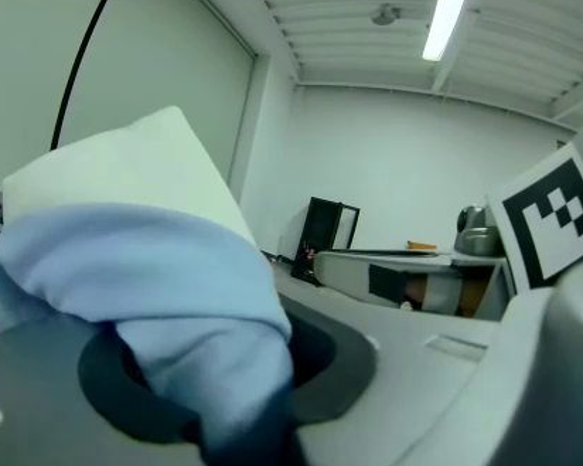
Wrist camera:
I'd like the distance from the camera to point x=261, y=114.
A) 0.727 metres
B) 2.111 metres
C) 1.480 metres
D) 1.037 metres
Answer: B
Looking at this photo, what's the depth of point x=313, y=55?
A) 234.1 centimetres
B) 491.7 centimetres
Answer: A
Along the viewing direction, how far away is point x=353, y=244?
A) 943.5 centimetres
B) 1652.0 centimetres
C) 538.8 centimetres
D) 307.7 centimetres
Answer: D
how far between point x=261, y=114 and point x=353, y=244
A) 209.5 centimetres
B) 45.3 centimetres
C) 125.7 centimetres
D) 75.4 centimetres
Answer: A
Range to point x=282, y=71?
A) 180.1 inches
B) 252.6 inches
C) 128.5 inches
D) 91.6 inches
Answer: D
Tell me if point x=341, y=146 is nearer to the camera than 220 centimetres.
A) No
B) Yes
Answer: A
